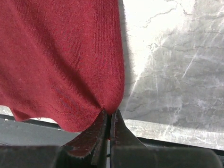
Please tell me the depth of the maroon cloth at (43, 49) as seen from the camera. Use millimetres. Number only.
122
How far would I have to move to get from the maroon cloth at (43, 49) to the surface at (221, 6) in a straight line? Use millimetres. Number only.
101
I'd like to know the distance between the surface at (84, 126) and the surface at (194, 96). Use millimetres. Number only.
92
